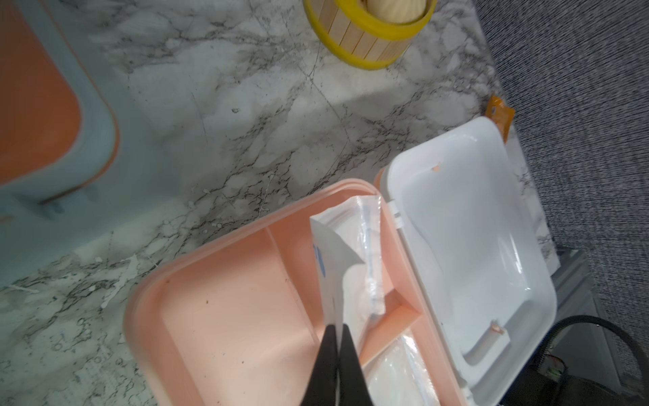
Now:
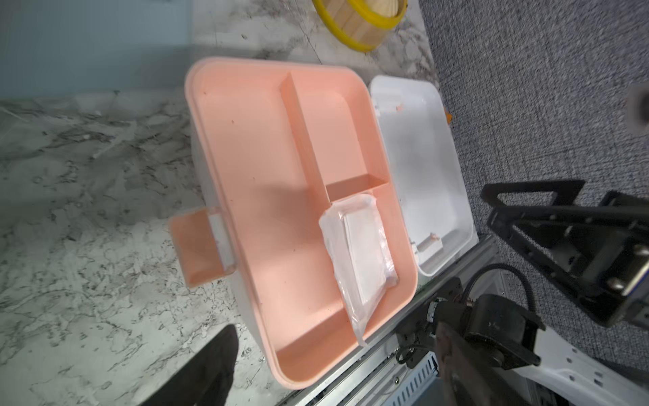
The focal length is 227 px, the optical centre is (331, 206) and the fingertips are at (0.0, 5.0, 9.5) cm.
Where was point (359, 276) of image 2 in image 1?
out of view
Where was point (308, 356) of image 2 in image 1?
out of view
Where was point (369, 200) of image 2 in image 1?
[402, 339]
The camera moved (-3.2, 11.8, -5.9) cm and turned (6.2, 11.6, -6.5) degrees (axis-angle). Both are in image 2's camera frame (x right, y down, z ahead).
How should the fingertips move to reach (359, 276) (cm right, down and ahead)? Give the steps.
In image 1: out of view, so can't triangulate
Estimated depth ≈ 18.2 cm
Right of the camera ≈ 2.3 cm
Down from the camera ≈ 5.2 cm
From the fingertips = (right, down, depth) - fingertips = (2.3, 5.2, 18.2) - (0.0, 5.0, 9.5) = (2.3, 0.2, 8.7) cm
Between the fingers? no
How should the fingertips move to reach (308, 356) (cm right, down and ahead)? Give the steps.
In image 1: out of view, so can't triangulate
Estimated depth ≈ 17.2 cm
Right of the camera ≈ -1.8 cm
Down from the camera ≈ 10.6 cm
From the fingertips = (right, down, depth) - fingertips = (-1.8, 10.6, 17.2) - (0.0, 5.0, 9.5) = (-1.8, 5.6, 7.7) cm
Between the fingers? no
